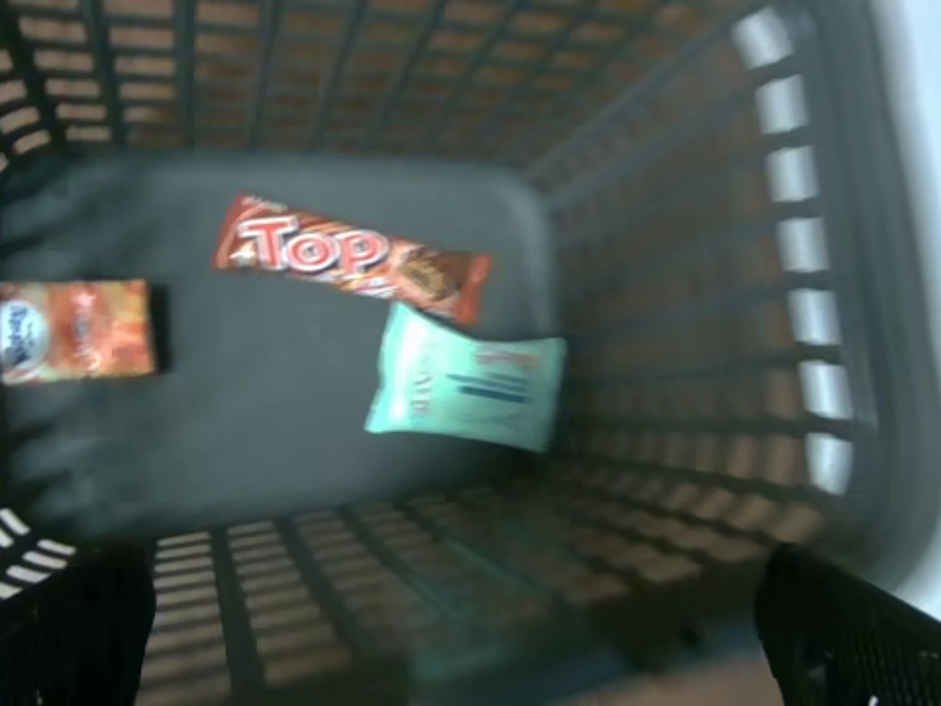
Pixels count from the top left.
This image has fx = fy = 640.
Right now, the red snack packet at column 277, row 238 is 336 mm from the gripper tips.
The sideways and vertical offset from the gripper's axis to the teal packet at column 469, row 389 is 13 mm right and 137 mm down.
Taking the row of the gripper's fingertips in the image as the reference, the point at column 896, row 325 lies above it.
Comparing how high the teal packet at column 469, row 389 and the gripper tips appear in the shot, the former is higher.
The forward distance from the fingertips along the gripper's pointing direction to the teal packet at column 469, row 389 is 302 mm.
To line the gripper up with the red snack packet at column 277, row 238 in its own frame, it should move 107 mm left and 38 mm down.
